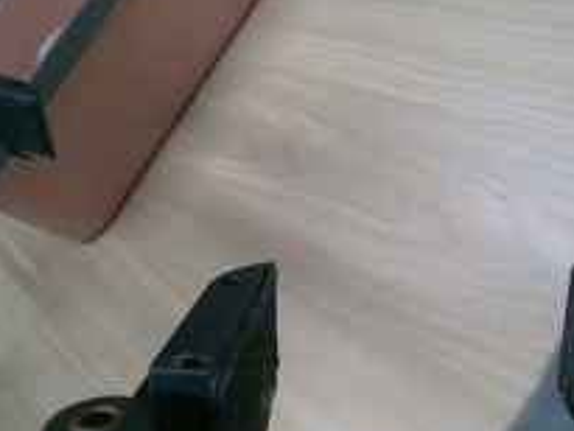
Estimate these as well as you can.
the depth at the spot at 567,90? 24.1 cm
the depth at the spot at 427,320? 23.2 cm
the depth at the spot at 60,183? 37.6 cm
the depth at the spot at 443,127? 27.3 cm
the depth at the spot at 522,4? 27.7 cm
the depth at the spot at 315,132? 32.7 cm
